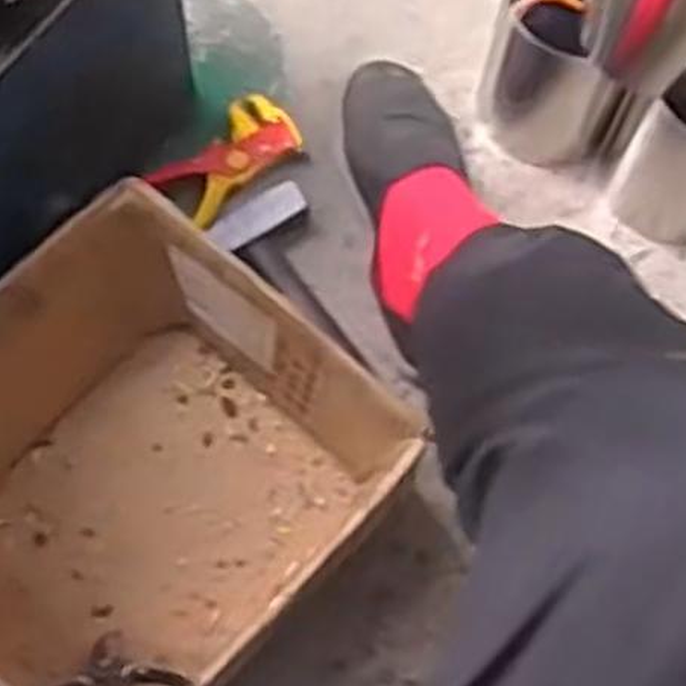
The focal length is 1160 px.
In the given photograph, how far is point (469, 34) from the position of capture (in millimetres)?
1075

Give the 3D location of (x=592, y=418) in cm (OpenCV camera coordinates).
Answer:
(10.0, 3.0, 47.9)

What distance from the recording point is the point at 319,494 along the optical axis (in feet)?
2.950

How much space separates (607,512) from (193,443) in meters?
0.487

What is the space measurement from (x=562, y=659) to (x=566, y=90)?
64.5cm

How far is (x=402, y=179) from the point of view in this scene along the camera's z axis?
91.1 cm

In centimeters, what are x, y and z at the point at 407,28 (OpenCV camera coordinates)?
(6.0, -29.2, 107.5)

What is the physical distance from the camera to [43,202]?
0.867 m

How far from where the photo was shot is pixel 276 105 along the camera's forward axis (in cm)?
101.0

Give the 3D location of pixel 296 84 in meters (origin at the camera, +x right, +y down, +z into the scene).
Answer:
(-0.042, -0.234, 1.042)

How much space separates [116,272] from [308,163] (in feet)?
0.763

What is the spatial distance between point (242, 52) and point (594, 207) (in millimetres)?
342

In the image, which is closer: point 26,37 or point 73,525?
point 26,37

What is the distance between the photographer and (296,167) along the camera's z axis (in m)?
1.007

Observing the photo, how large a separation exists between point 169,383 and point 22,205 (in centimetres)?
18.0

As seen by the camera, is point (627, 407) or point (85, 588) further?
point (85, 588)

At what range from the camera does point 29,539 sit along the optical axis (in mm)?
870

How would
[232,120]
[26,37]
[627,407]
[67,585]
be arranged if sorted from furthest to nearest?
[232,120] > [67,585] > [26,37] > [627,407]

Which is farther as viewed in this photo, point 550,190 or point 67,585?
point 550,190

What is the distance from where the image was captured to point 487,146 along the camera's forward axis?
1026 mm

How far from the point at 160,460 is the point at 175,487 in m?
0.024

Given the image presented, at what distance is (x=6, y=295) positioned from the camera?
2.605ft

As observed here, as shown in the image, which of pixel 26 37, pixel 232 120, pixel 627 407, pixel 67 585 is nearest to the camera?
pixel 627 407
